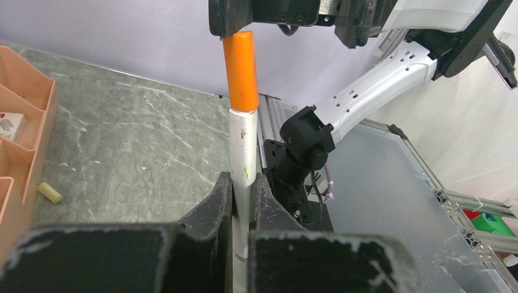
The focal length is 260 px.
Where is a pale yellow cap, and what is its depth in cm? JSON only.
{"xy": [50, 193], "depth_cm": 33.5}
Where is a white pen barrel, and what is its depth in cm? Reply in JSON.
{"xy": [243, 143], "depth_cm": 11.6}
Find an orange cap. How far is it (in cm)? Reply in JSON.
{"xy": [241, 67], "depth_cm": 10.0}
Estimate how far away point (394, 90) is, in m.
0.41
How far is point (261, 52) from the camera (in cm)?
64.6
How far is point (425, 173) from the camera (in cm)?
76.2
